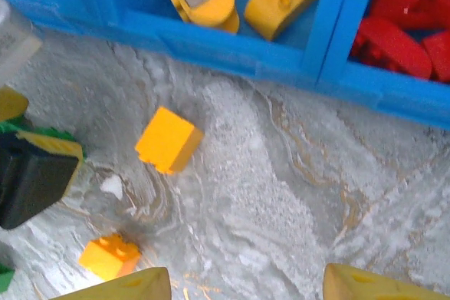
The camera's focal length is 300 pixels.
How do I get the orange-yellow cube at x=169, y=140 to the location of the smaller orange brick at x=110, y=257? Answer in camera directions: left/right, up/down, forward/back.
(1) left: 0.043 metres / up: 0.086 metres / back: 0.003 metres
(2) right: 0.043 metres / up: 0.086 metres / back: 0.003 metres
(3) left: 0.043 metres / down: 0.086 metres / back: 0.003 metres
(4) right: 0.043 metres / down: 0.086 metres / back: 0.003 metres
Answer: 3
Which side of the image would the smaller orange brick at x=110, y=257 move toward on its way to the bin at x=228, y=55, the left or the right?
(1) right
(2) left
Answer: 1
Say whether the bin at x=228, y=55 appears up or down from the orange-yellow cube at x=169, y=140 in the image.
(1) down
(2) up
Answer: 2
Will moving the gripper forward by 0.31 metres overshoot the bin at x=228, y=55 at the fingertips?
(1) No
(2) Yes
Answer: 2
